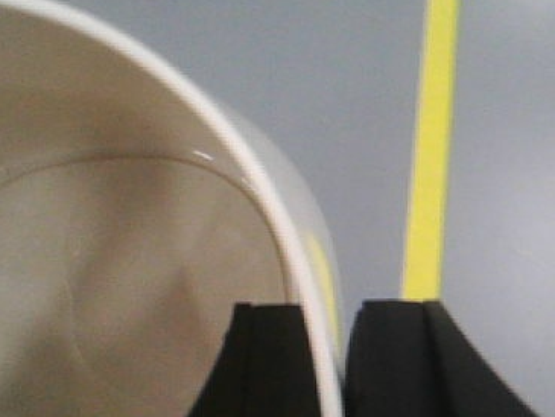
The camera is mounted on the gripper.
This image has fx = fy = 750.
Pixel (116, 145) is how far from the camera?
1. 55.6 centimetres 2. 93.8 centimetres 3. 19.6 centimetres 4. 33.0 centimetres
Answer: 3
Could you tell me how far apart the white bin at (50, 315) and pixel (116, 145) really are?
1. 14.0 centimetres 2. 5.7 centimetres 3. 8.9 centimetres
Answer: 2
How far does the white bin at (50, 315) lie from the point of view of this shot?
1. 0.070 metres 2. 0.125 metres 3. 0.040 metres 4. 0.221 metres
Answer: 4
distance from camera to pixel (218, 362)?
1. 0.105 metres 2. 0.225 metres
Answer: 1
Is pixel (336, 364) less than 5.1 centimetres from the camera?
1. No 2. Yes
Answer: 1
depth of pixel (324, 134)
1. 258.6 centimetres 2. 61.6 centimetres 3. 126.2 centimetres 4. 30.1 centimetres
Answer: 3
